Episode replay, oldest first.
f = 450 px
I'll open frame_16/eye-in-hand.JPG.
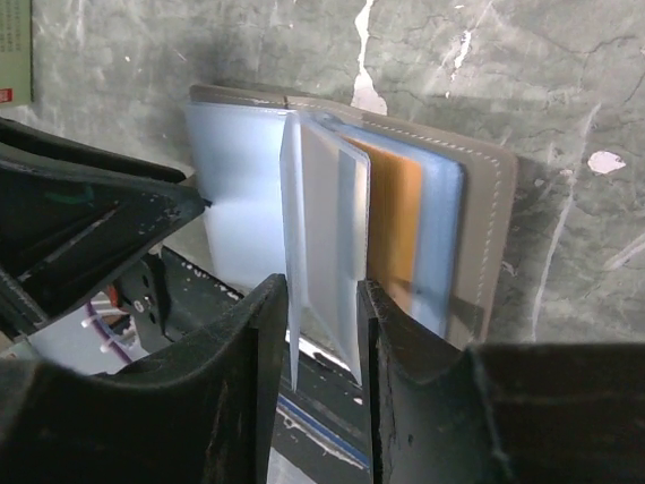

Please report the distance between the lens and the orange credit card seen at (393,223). Around 14.9 cm
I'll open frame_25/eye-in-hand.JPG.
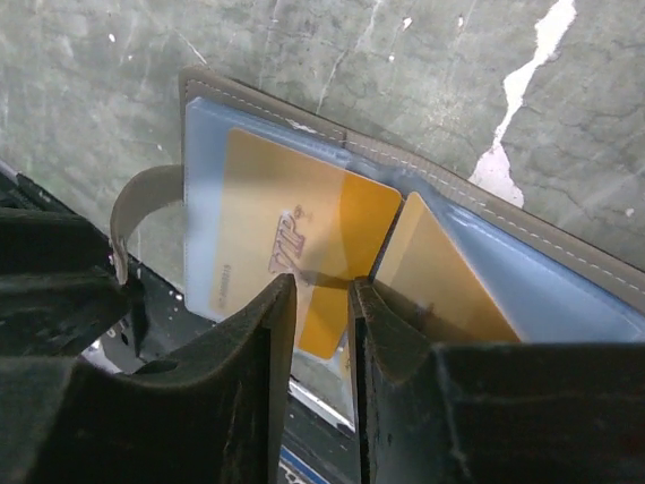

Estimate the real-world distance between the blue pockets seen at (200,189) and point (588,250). Around 11.9 cm
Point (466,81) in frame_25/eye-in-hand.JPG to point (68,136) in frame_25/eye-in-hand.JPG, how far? Around 20.6 cm
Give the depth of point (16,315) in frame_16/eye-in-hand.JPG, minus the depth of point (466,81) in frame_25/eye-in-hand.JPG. 6.2 cm
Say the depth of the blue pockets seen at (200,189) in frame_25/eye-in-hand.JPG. Around 15.4 cm
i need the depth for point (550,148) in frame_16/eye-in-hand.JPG Around 12.8 cm
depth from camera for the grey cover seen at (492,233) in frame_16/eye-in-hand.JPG Around 13.5 cm
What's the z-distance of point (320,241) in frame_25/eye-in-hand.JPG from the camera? Around 14.3 cm
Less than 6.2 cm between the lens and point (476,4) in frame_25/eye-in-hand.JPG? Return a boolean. False
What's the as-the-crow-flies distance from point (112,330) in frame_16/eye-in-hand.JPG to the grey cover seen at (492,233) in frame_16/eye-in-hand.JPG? Around 40.0 cm
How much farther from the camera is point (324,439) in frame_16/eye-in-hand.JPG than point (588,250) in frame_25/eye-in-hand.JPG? 16.1 cm
